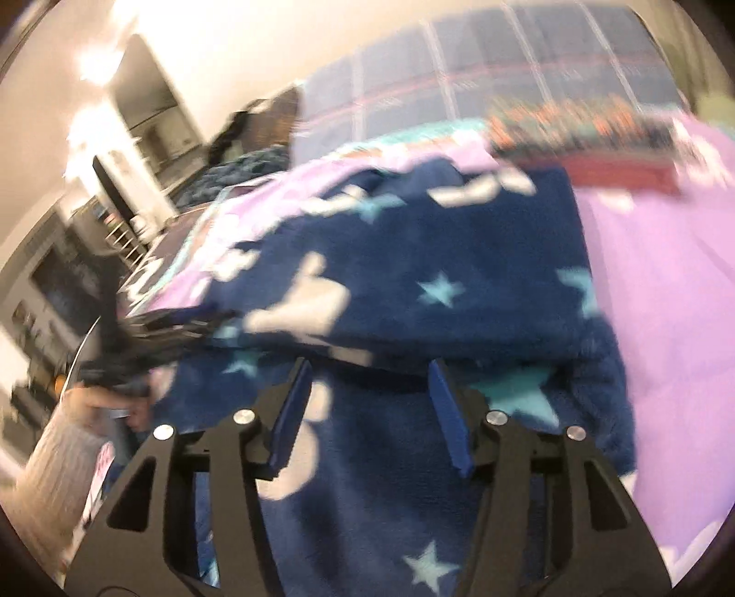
Between the spot at pixel <438, 464> and the spot at pixel <282, 492>, how far is it, in cm? Digits only.
8.3
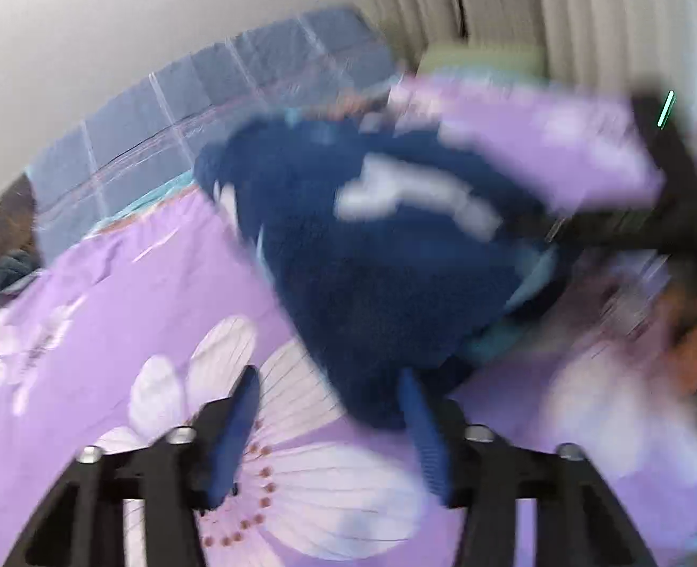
Between the spot at pixel <324, 414> and the spot at pixel <294, 447>, how far is it, in cm? Digits only.
3.1
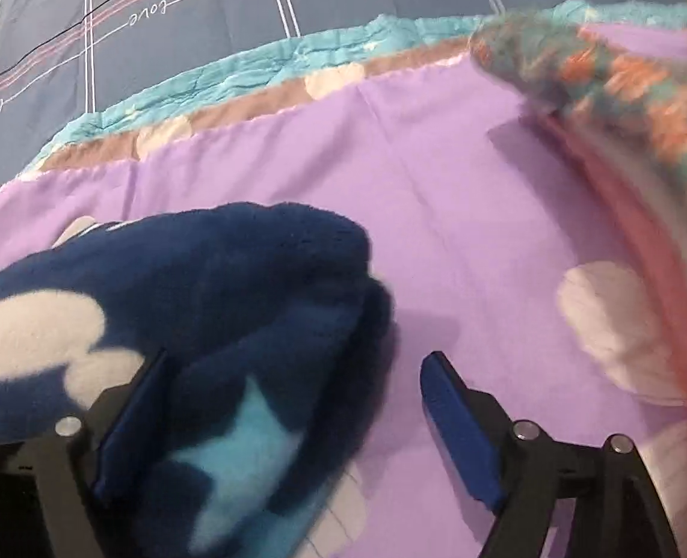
Between the spot at pixel <310, 167> and the spot at pixel <32, 65>, how far is it, in cm? Digits only.
59.8
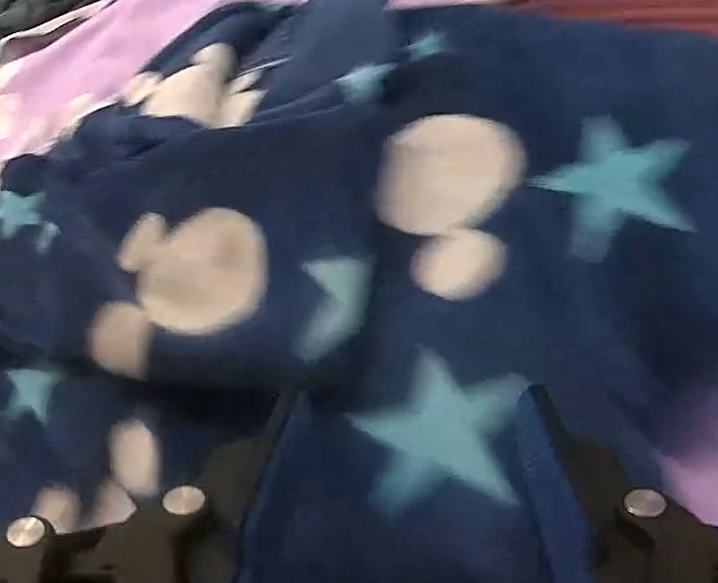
Between the spot at pixel <709, 229> and the spot at pixel <713, 349>, how far is it, in cm? Digits only.
4.0
